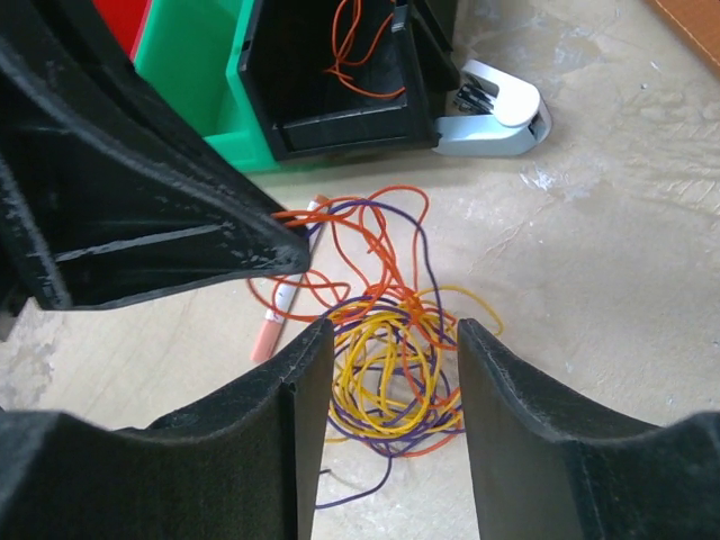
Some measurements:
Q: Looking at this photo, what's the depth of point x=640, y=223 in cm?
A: 23.4 cm
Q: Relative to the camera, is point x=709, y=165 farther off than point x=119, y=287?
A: yes
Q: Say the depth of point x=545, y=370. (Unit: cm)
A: 24.0 cm
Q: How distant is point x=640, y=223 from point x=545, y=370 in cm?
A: 8.8 cm
